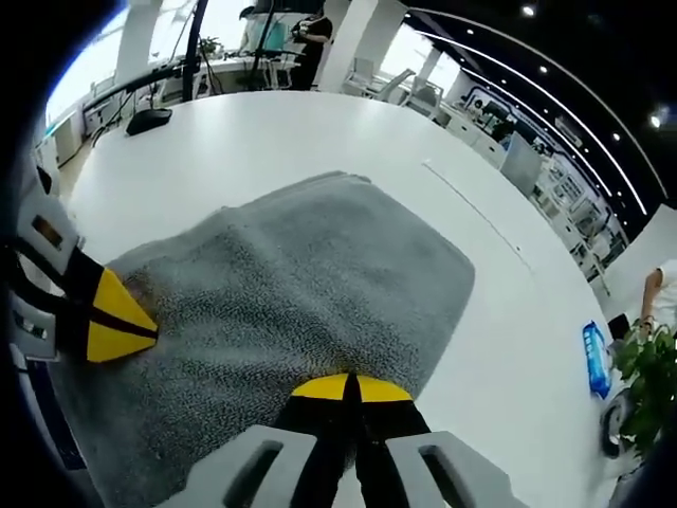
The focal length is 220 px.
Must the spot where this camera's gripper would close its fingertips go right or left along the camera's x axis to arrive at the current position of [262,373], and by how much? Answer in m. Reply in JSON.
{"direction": "left", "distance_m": 0.052}

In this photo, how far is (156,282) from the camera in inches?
3.74

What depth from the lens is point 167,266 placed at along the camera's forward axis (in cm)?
10.4

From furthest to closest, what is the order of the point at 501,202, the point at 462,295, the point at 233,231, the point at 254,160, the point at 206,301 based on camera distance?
the point at 501,202, the point at 254,160, the point at 462,295, the point at 233,231, the point at 206,301

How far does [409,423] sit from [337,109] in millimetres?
560

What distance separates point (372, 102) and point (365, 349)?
2.702 ft

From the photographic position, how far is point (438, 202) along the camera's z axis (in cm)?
27.5

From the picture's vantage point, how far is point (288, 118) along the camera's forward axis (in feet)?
1.02

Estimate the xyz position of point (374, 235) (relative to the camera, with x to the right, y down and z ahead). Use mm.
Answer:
(22, -26, 171)

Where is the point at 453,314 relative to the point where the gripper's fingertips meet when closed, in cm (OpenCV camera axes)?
(6.9, -2.1, 2.6)

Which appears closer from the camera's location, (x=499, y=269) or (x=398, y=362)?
(x=398, y=362)

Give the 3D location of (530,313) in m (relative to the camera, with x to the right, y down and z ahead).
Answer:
(0.234, 0.056, 0.210)

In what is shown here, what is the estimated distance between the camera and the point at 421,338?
129mm

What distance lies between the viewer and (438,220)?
245mm

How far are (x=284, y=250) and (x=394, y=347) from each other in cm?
8.8

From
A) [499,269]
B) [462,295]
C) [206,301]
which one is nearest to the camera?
[206,301]

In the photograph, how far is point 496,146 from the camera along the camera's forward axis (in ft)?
5.66

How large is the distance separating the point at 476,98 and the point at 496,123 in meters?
0.84

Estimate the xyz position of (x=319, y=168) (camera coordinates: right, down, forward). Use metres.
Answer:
(-0.030, -0.113, 0.231)

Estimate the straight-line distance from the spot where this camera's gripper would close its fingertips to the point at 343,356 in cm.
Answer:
2.5

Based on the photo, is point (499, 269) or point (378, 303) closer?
point (378, 303)

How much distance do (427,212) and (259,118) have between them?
30.7 cm

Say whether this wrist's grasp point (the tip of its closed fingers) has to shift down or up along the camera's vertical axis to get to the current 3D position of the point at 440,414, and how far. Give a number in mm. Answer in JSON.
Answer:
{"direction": "down", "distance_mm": 40}

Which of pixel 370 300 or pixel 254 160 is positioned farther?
pixel 254 160

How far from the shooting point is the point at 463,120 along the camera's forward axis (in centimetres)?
183.7

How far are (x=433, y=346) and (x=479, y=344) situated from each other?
65 millimetres

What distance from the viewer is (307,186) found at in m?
0.19
